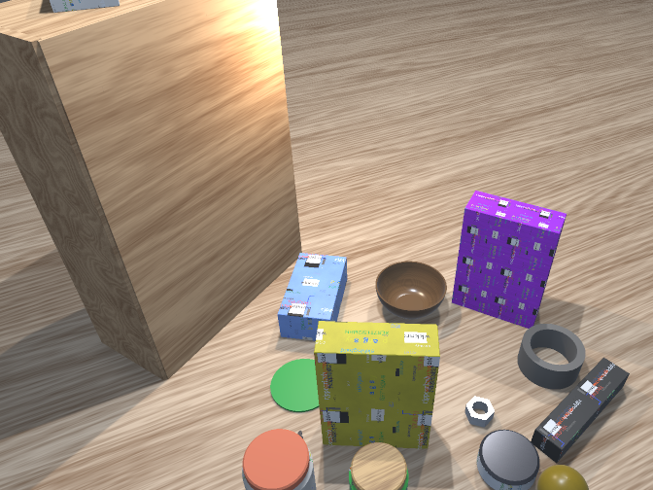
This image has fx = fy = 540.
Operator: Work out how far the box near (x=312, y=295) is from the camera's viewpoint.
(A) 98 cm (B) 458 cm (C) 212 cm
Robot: (A) 98 cm
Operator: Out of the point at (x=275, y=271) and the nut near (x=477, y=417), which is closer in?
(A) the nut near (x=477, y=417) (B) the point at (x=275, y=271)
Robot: (A) the nut near (x=477, y=417)
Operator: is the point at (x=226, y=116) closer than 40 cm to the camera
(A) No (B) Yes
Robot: (A) No
